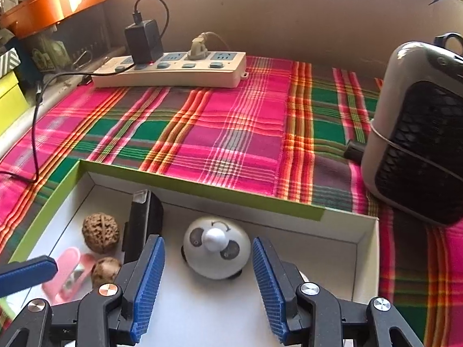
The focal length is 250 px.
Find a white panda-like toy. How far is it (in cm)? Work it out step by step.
Location: (215, 248)
Edges: (208, 278), (224, 219)
Size in pixels = √((224 − 208)² + (278 − 219)²) = 61 px
Physical size ≈ 3.9 cm
Depth = focal length × physical size / size in pixels = 250 × 3.9 / 61 = 16.0 cm
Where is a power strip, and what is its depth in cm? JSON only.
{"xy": [222, 68], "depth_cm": 30.4}
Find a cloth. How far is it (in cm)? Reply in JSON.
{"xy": [276, 134], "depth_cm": 24.5}
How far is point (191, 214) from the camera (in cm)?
19.0
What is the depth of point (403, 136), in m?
0.13
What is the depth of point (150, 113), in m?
0.30
